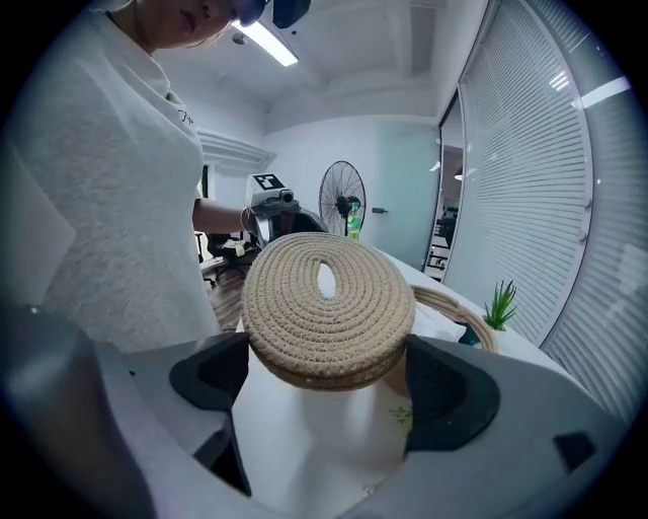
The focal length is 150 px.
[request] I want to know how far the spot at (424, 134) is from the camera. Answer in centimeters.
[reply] about 148.0 centimeters
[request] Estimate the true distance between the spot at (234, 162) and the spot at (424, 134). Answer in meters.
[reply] about 3.046 meters
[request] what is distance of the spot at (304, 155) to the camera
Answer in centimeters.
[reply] about 226.2 centimeters
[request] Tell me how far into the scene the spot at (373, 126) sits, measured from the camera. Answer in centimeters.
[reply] about 171.5 centimeters
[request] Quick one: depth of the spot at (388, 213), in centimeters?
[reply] about 204.4 centimeters
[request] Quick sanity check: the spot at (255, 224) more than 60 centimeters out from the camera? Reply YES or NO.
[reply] NO
